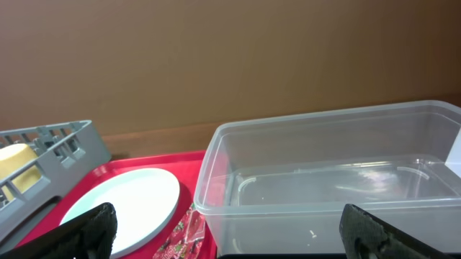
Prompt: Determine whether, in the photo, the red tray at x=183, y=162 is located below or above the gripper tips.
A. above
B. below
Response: A. above

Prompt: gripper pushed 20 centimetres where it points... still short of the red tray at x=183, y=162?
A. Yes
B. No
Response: A. Yes

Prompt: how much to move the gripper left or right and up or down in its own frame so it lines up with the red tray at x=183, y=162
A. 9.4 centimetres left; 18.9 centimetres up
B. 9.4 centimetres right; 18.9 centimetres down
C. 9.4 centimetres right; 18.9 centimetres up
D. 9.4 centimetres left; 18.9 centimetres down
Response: D. 9.4 centimetres left; 18.9 centimetres down

